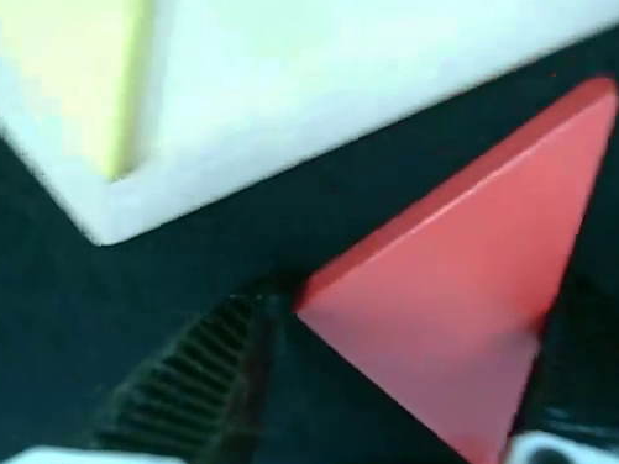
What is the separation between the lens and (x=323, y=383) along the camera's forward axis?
133 mm

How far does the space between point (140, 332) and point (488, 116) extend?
8.7cm

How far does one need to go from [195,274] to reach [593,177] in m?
0.078

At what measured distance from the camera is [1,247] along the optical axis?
0.118m

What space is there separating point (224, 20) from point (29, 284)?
0.075m

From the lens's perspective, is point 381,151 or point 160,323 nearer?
point 381,151

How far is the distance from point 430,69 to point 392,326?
5.4 centimetres

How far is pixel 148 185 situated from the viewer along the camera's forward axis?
0.104 meters

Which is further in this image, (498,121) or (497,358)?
(497,358)

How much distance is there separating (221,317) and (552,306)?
0.205 feet

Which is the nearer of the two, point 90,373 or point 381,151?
point 381,151

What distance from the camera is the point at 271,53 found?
8.6 cm

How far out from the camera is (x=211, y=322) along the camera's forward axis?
106 millimetres

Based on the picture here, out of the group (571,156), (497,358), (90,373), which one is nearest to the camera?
(571,156)

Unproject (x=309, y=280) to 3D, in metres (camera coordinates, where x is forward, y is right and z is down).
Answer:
(0.115, 0.000, 0.010)

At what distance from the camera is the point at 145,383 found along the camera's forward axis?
94mm

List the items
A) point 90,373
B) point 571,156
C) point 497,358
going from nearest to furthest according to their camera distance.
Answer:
point 571,156, point 497,358, point 90,373

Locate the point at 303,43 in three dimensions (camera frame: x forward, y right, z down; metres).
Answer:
(0.085, -0.001, -0.029)

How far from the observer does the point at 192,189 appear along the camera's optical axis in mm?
103

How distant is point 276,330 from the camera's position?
11.8 cm

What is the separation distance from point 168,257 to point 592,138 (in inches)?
3.23

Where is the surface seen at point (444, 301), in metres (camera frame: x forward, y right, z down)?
(0.110, 0.026, 0.014)

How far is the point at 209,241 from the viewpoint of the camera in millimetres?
113
